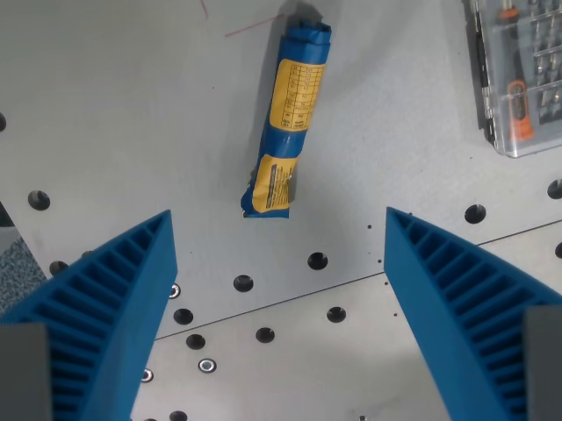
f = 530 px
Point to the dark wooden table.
I don't see any dark wooden table in this image.
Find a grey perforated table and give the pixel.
(123, 114)
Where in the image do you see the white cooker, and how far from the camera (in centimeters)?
This image doesn't seem to have a white cooker in it.
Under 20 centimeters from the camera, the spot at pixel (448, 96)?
no
